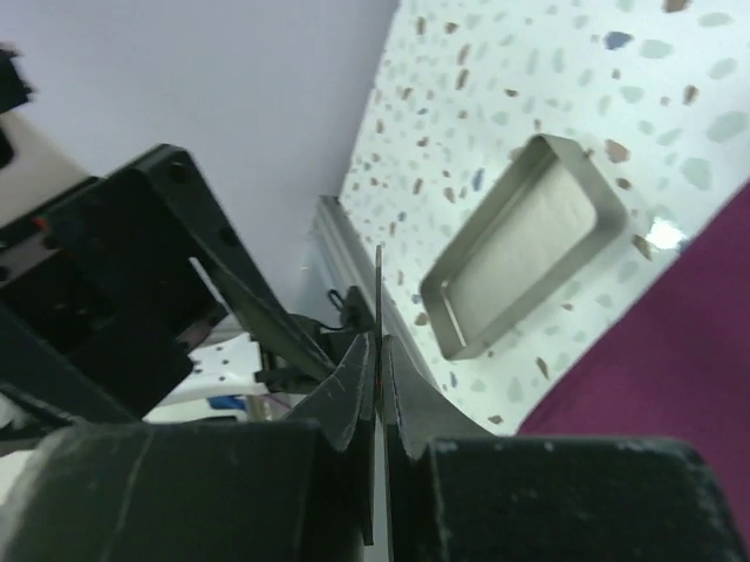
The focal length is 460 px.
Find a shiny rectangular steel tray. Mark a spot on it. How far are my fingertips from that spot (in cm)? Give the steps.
Where the fingertips would meet: at (380, 343), depth ≈ 14.9 cm
Shiny rectangular steel tray: at (551, 213), depth ≈ 34.6 cm
Ahead = object depth - fingertip depth = 34.6 - 14.9 = 19.7 cm
Right of the fingertips ≈ 12.7 cm
Down from the fingertips ≈ -7.4 cm
Total distance = √(ahead² + right² + down²) = √(19.7² + 12.7² + (-7.4)²) = 24.6 cm
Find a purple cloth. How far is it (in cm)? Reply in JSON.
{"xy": [668, 374], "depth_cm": 26.6}
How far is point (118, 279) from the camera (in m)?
0.191
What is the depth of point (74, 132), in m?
0.565
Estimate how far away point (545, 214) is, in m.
0.351
